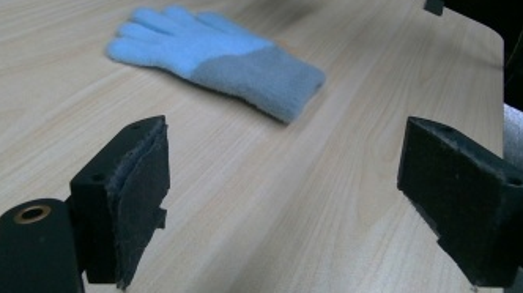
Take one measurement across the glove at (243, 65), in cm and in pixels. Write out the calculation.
Actual size ~ 13.2 cm
Edge pixels: (126, 22), (314, 91)
Size in pixels = sqrt((314 - 126)**2 + (91 - 22)**2) = 200 px
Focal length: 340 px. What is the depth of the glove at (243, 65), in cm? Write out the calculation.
Depth = focal length * actual size / size in pixels = 340 * 13.2 / 200 = 22.4 cm
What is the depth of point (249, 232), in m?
0.149
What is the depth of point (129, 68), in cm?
20.5
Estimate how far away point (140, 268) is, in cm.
12.9
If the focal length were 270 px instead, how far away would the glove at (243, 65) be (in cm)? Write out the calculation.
Depth = focal length * actual size / size in pixels = 270 * 13.2 / 200 = 17.8 cm
